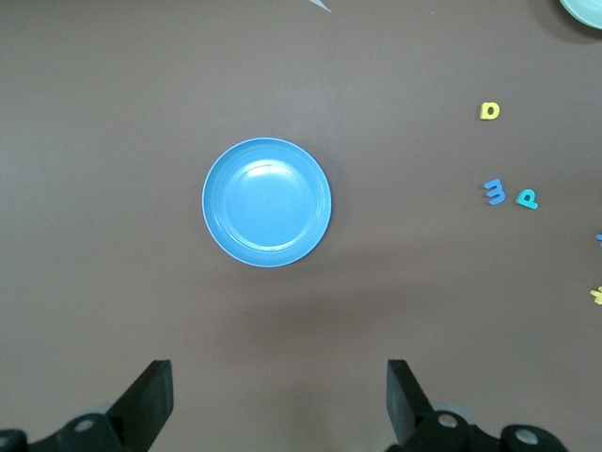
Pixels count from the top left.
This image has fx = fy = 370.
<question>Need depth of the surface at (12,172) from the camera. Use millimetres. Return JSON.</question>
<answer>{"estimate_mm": 587}</answer>
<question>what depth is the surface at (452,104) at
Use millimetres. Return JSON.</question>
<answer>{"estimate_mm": 544}</answer>
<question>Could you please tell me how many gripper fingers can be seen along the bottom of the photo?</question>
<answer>Two gripper fingers</answer>
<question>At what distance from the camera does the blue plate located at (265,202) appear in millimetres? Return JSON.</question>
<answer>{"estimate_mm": 572}</answer>
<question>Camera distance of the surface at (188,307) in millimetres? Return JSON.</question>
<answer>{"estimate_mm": 609}</answer>
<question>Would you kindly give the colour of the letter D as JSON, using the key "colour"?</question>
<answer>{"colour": "yellow"}</answer>
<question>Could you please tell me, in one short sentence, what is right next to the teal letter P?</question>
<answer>A blue letter-shaped piece is right next to the teal letter P.</answer>
